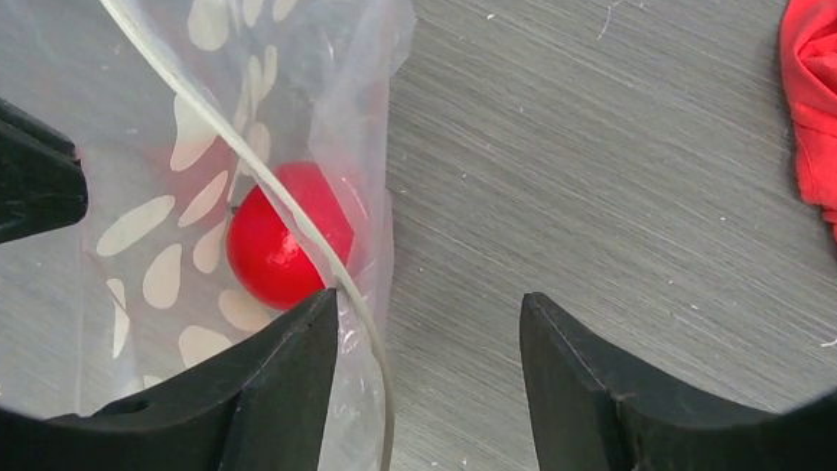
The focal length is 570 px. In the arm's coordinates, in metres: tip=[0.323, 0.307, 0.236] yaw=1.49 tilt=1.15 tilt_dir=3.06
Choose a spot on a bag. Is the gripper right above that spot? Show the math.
Bag: at (209, 32)
Going straight down, the gripper lands at: (433, 358)
Gap right in the image: about -0.160 m
Gap up in the image: about 0.227 m
Image right, in the arm's axes = (cos(yaw), sin(yaw)) = (cos(1.49), sin(1.49)) = (0.081, 0.997)
Image up, in the arm's axes = (-sin(yaw), cos(yaw)) = (-0.997, 0.081)
Move = gap right * image right + gap up * image up = -0.160 * (0.081, 0.997) + 0.227 * (-0.997, 0.081) = (-0.239, -0.141) m
Target = tip + move = (0.323, 0.307) + (-0.239, -0.141) = (0.084, 0.166) m
Length of the move = sqrt((-0.239)^2 + (-0.141)^2) = 0.277 m
Lined up (within 0.02 m)? 0.277 >= 0.02, so no
